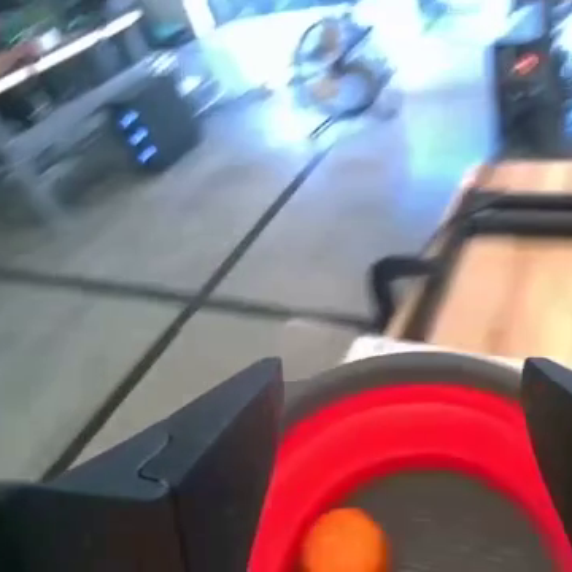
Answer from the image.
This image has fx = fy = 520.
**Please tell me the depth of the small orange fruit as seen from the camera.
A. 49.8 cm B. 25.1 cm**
B

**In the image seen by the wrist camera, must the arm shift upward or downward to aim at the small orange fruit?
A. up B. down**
B

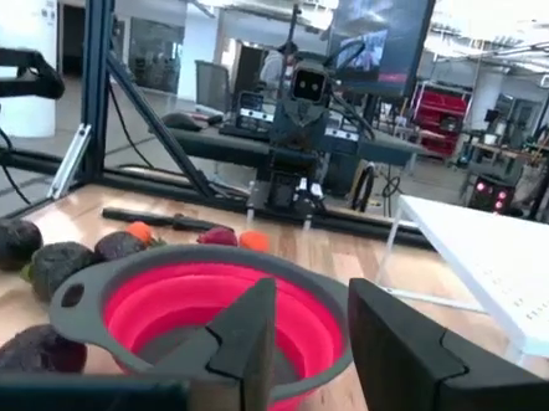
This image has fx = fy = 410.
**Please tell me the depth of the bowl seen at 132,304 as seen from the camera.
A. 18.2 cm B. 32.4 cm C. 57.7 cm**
B

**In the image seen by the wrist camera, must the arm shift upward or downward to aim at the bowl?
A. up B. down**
B

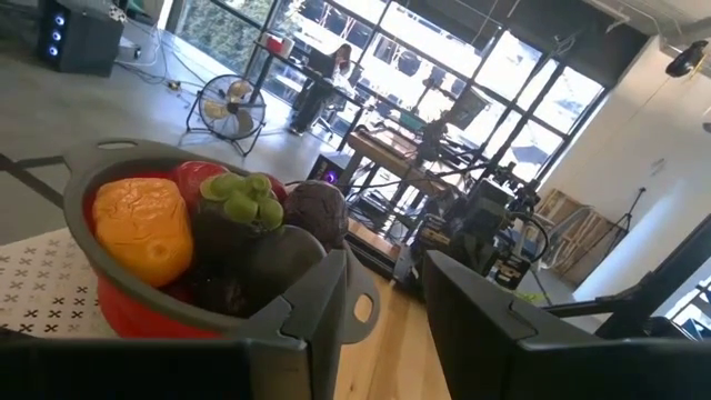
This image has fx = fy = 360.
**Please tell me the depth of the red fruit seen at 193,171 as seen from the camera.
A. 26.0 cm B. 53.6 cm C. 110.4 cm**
A

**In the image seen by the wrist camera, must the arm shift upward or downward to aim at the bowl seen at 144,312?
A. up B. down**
B

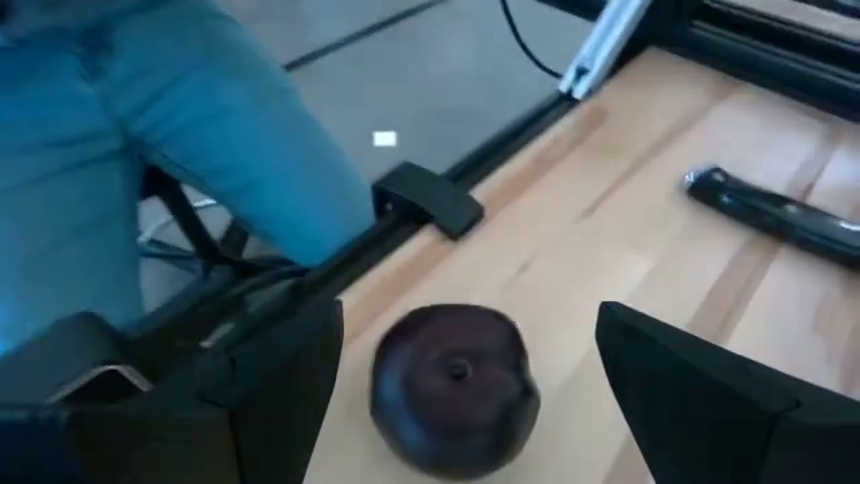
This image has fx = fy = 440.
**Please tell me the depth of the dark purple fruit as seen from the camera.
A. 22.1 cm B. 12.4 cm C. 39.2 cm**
B

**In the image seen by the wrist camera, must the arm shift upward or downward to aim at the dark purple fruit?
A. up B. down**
B

